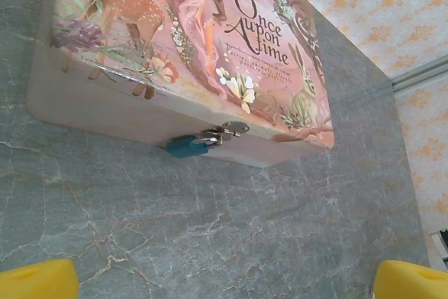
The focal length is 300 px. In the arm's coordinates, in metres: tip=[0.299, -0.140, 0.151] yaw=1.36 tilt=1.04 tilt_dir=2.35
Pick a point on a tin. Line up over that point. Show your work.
Tin: pixel (172, 47)
Spot straight below the gripper: (79, 275)
Gap right in the image ≈ 0.008 m
Gap up in the image ≈ 0.127 m
Image right, in the arm's axes = (cos(yaw), sin(yaw)) = (cos(1.36), sin(1.36)) = (0.209, 0.978)
Image up, in the arm's axes = (-sin(yaw), cos(yaw)) = (-0.978, 0.209)
Move = gap right · image right + gap up · image up = 0.008 · (0.209, 0.978) + 0.127 · (-0.978, 0.209) = (-0.123, 0.034) m
New position = tip + move = (0.299, -0.140) + (-0.123, 0.034) = (0.176, -0.106) m
Length of the move = √((-0.123)² + 0.034²) = 0.128 m
Lined up to begin with (within 0.02 m)? 0.128 ≥ 0.02, so no
